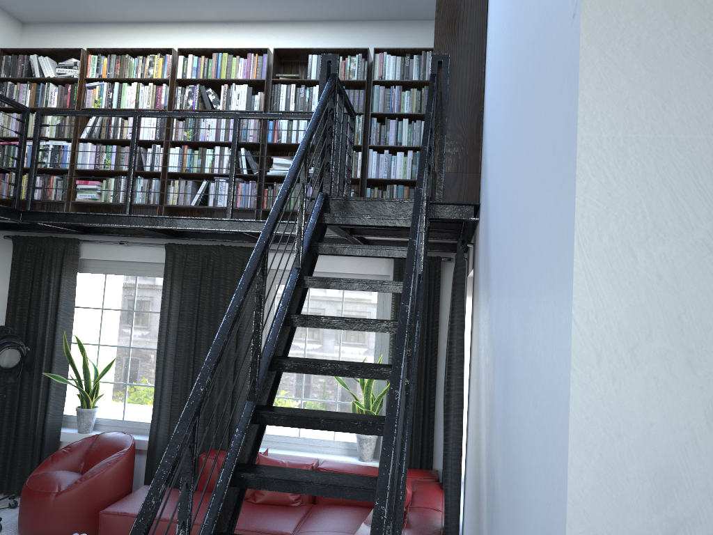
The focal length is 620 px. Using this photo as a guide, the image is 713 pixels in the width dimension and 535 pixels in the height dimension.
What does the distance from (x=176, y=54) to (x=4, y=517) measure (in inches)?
167

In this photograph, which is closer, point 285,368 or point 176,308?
point 285,368

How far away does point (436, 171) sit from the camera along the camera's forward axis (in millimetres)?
3359

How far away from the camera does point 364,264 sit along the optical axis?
545 centimetres

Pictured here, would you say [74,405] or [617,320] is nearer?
[617,320]

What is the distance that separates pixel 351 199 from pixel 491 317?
143 cm

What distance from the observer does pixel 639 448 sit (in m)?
0.72

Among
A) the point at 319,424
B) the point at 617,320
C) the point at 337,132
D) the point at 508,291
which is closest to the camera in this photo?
the point at 617,320

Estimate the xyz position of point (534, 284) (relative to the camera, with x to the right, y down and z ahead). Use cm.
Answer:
(31, 7, 108)

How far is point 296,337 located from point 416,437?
1.38 metres

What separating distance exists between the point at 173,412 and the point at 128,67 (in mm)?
3154

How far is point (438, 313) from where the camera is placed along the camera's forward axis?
5.25 m

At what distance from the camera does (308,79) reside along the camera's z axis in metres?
5.40

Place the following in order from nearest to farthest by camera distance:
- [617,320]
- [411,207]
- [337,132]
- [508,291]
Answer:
[617,320], [508,291], [411,207], [337,132]

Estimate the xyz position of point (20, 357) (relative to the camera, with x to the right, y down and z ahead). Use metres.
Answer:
(-2.80, 0.96, 5.14)

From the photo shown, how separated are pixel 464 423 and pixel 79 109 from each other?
4.44 m

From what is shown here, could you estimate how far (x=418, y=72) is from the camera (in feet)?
17.3

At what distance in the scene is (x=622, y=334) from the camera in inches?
28.9

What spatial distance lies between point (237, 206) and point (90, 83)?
1855 millimetres

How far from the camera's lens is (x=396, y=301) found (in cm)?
526

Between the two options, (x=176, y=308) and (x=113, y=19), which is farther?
(x=113, y=19)

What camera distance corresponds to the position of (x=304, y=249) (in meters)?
2.96

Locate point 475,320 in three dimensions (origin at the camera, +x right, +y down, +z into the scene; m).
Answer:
(0.63, 0.41, 3.26)
